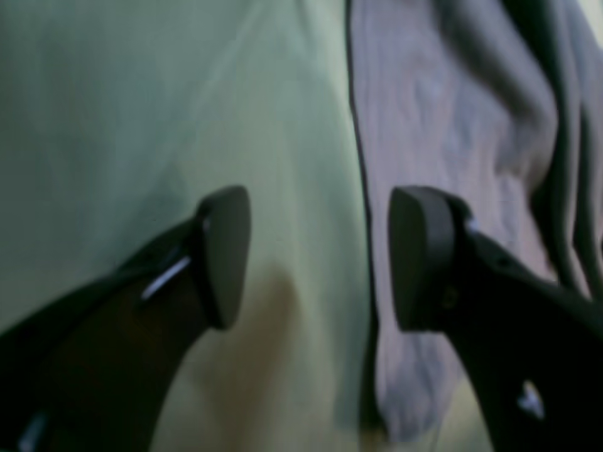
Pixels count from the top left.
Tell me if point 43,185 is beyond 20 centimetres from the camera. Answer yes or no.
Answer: No.
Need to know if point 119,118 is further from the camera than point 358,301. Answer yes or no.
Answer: No.
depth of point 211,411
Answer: 12.7 centimetres.
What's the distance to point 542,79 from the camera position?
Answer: 24.6 centimetres.
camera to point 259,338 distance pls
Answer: 13.8 centimetres.
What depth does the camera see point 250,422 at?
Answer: 13.6 centimetres.
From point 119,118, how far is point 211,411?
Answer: 10.5 centimetres.
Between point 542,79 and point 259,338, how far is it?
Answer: 27.5 centimetres.
